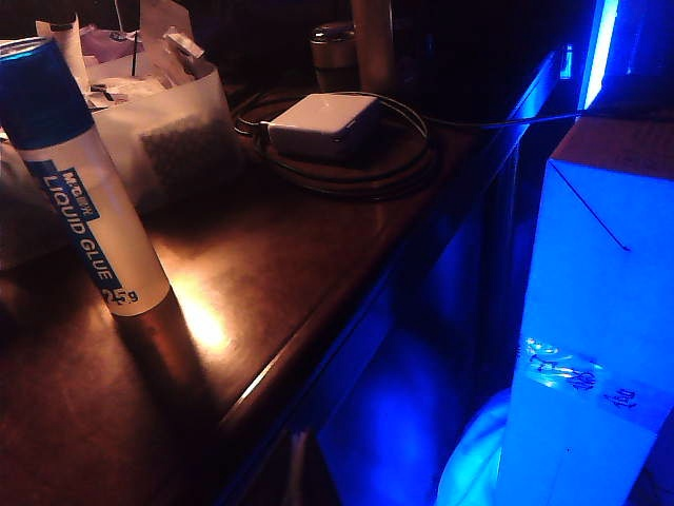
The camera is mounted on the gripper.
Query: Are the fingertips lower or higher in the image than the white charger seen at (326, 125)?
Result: lower
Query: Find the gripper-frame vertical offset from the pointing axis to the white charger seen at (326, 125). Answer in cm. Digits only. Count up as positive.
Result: -4.0
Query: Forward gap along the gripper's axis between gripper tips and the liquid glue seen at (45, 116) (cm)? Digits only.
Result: 15.0
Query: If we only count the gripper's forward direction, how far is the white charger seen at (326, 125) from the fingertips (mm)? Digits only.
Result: 339
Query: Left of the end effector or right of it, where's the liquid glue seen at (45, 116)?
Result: left
